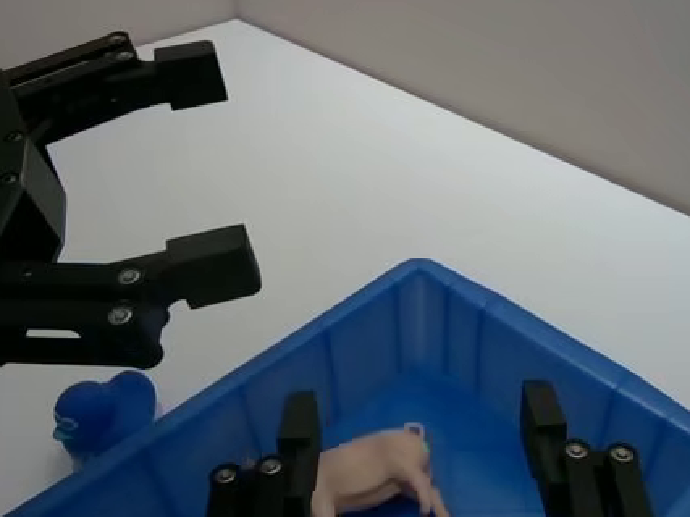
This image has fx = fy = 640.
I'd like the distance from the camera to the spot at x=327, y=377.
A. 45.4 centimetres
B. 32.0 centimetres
B
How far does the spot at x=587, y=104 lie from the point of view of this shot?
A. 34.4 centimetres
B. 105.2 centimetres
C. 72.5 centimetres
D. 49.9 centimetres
D
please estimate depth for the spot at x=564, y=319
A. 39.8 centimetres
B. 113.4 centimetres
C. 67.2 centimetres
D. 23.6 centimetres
A
